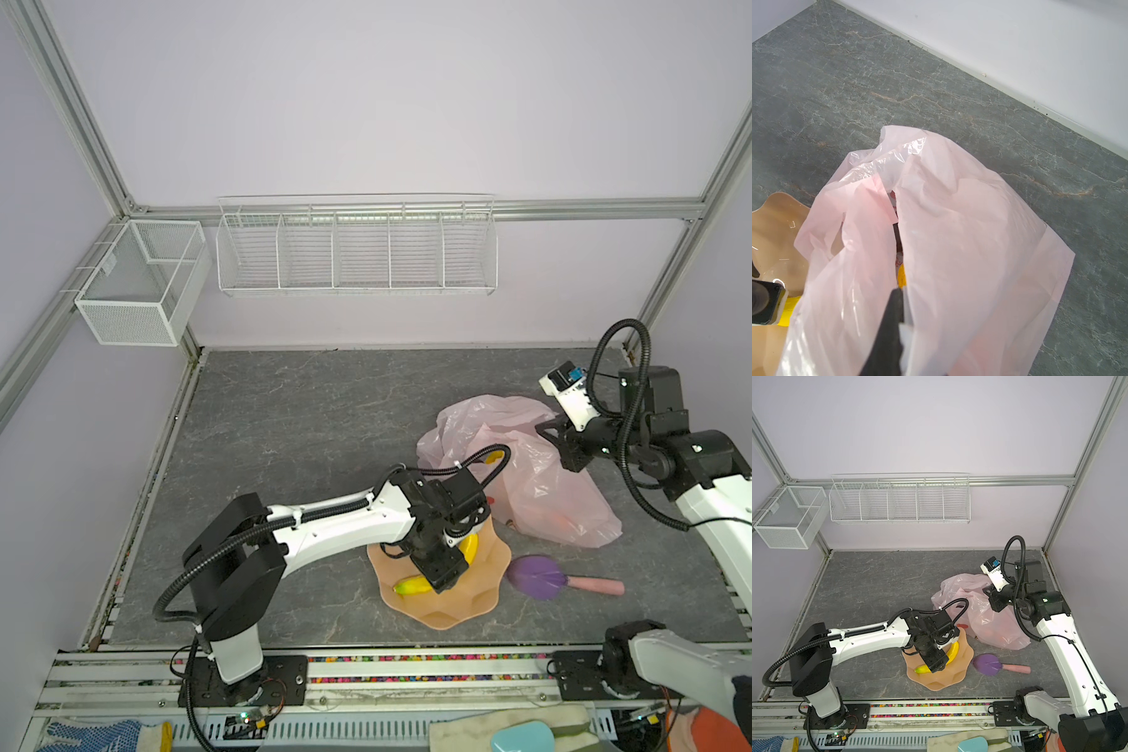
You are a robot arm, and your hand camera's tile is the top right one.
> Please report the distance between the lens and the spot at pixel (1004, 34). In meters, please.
0.453 meters
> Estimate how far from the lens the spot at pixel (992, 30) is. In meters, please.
0.458 meters
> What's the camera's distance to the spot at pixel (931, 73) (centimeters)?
52.0 centimeters
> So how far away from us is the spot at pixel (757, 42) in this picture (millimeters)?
505 millimeters
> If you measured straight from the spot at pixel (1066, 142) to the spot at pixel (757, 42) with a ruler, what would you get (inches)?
32.5 inches
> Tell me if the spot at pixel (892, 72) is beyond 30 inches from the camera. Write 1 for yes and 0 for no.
0
